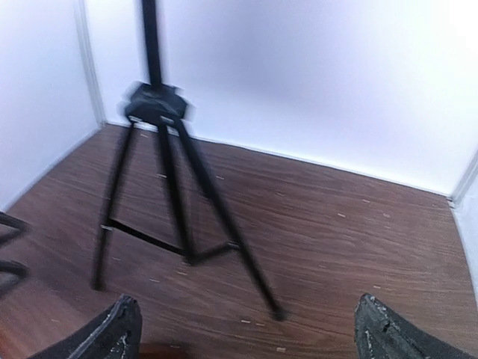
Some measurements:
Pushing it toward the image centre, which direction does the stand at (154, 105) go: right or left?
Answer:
Right.
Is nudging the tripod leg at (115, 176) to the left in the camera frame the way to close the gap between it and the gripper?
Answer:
No.
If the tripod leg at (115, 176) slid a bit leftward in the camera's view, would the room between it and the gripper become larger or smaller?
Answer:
Larger.
